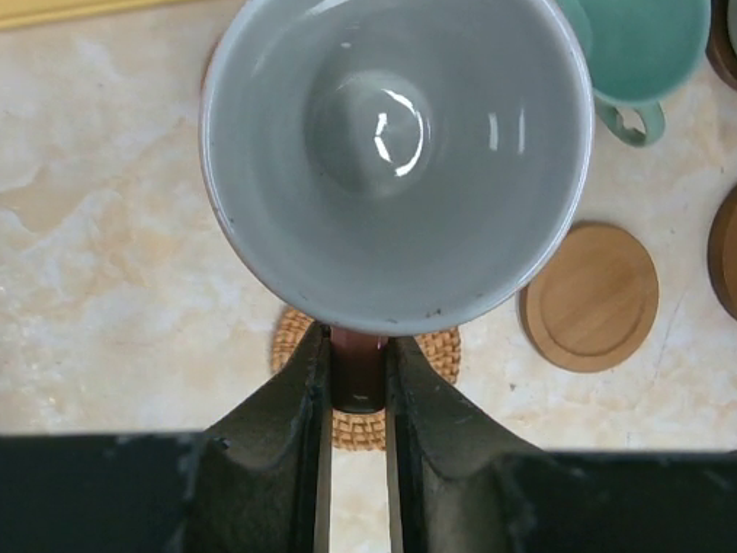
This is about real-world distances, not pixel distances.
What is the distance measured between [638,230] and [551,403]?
119 mm

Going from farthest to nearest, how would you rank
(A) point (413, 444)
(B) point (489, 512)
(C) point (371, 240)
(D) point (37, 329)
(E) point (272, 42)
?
(D) point (37, 329) → (C) point (371, 240) → (E) point (272, 42) → (A) point (413, 444) → (B) point (489, 512)

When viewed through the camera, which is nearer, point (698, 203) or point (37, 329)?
point (37, 329)

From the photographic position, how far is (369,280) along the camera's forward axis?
0.365ft

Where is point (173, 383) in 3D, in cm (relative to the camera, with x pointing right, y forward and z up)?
(-10.4, 30.2, -5.7)

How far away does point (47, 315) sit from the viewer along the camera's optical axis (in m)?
0.285

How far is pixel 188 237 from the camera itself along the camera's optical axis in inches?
11.58

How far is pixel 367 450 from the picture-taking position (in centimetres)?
32.9

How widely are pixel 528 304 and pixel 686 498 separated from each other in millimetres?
308

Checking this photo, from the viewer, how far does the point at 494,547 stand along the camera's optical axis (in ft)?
0.126

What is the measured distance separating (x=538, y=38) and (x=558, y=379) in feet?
0.942

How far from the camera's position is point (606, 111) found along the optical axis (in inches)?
12.03

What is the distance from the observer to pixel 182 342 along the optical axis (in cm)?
30.0

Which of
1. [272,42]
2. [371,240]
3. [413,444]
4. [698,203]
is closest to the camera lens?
[413,444]

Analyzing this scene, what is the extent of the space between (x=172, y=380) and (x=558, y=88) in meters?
0.261

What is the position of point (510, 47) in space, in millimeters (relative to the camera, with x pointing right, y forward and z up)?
(26, 102, 41)

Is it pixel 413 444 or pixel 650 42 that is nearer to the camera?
pixel 413 444

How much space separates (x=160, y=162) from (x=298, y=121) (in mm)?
194

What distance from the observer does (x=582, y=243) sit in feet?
1.097

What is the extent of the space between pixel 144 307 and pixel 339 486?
5.86 inches

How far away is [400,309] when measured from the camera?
0.348ft

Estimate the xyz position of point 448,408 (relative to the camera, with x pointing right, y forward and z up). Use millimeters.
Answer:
(13, 90, -21)

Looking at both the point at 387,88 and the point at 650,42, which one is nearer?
the point at 387,88
